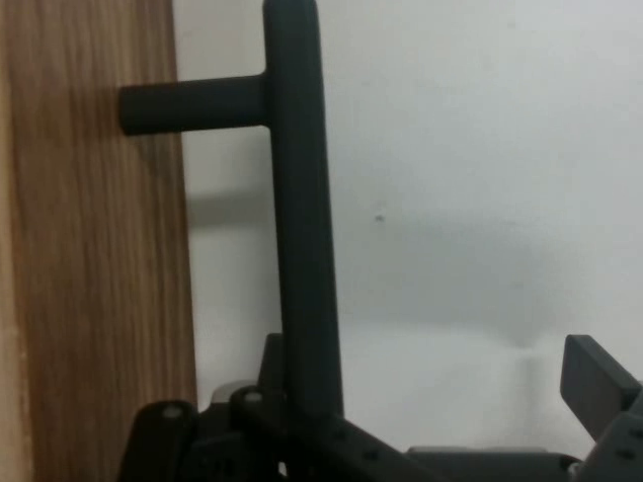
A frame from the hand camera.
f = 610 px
### What's the depth of the surface at (349, 372) in this frame?
around 23.3 cm

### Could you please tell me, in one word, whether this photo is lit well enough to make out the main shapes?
Yes

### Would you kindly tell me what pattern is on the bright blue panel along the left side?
The panel along the left side is actually brown, with a wood-grain pattern.

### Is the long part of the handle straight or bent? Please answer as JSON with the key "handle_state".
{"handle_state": "straight"}

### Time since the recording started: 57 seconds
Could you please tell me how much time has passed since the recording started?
57 seconds

